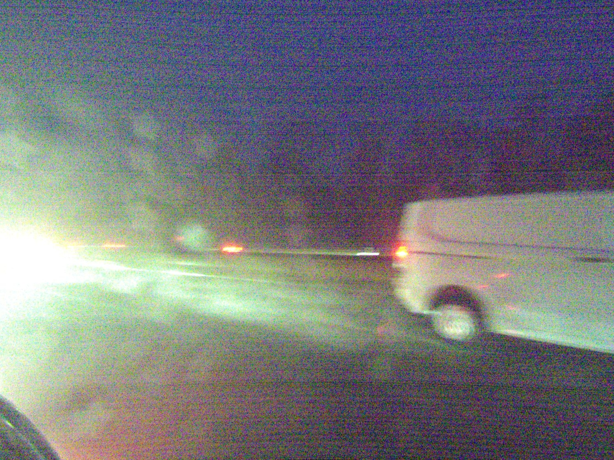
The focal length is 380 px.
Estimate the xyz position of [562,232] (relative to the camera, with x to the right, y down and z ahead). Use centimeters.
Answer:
(275, 2, 404)

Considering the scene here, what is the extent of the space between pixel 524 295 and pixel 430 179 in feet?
6.02

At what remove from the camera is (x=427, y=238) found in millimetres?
5183

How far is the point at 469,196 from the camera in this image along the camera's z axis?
4.84 m

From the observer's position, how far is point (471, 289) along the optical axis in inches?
186

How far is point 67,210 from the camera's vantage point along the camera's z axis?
363 centimetres

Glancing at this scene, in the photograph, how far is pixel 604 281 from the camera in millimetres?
3880

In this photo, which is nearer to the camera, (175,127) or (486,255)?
(175,127)

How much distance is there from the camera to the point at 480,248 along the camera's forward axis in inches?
184

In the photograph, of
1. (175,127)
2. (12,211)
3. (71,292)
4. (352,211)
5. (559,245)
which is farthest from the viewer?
(71,292)

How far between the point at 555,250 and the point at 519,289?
57 centimetres

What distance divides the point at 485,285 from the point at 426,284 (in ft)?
2.46

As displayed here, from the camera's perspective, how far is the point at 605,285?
3.87 meters

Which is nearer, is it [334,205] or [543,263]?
[543,263]

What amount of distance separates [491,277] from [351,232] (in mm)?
2213

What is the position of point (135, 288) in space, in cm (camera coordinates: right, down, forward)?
(-497, 164, 1132)

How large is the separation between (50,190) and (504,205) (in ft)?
16.5

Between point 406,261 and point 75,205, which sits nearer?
point 75,205

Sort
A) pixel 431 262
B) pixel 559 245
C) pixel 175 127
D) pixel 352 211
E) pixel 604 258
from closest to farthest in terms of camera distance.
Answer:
pixel 175 127 < pixel 604 258 < pixel 559 245 < pixel 431 262 < pixel 352 211

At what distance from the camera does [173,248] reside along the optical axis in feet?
71.4

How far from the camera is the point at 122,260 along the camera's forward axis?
1907 centimetres

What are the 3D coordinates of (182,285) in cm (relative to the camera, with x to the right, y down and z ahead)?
(-374, 164, 1170)

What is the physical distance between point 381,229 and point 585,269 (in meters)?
2.56
